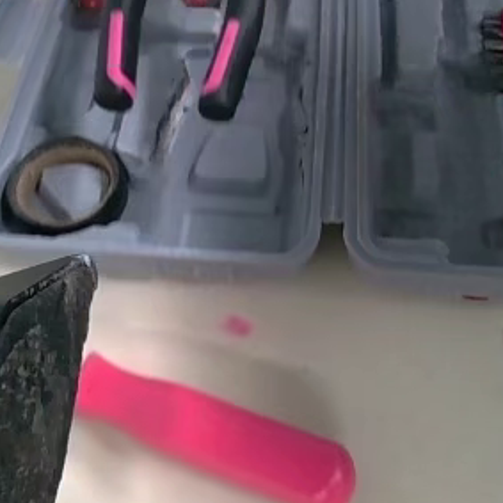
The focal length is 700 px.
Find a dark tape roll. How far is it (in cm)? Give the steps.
Pixel: (63, 151)
Opposite edges: (2, 201), (124, 170)
Size in the image = √((124 − 2)² + (201 − 170)²) = 126 px
Real size ≈ 4.3 cm
Depth = focal length × real size ÷ size in the image = 700 × 4.3 ÷ 126 = 23.9 cm
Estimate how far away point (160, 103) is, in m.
0.273
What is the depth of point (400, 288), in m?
0.221
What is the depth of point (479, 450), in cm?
20.7
